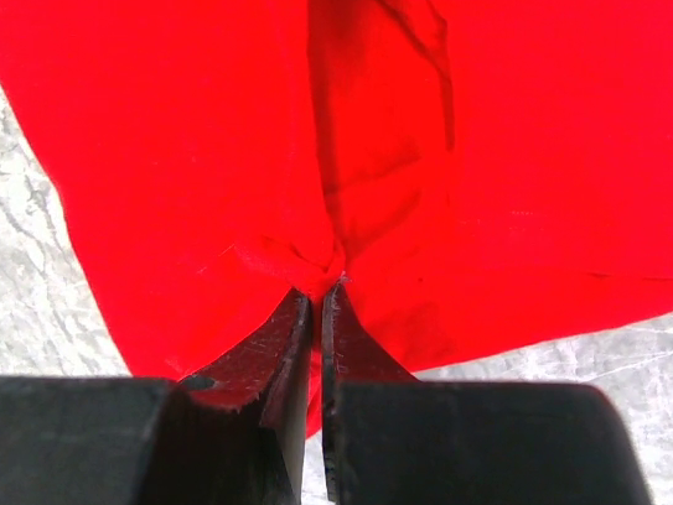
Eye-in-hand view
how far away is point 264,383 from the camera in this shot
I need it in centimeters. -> From the viewpoint of this photo, point 264,383 is 8 cm away.
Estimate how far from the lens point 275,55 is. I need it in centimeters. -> The camera is separated from point 275,55 by 19 cm.
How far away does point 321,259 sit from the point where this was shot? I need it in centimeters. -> Point 321,259 is at a depth of 13 cm.
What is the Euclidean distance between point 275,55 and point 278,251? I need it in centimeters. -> The distance of point 275,55 from point 278,251 is about 10 cm.
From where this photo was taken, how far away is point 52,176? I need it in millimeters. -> The depth of point 52,176 is 215 mm.
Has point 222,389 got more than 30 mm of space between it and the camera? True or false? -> True.
